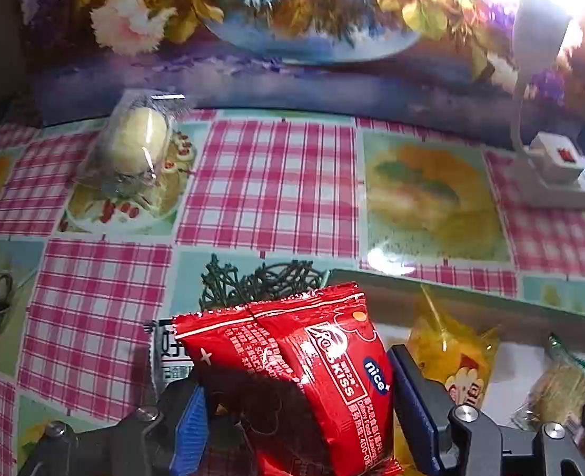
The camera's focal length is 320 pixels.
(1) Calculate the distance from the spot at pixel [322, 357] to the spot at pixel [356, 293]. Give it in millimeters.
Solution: 32
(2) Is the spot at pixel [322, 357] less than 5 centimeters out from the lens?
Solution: no
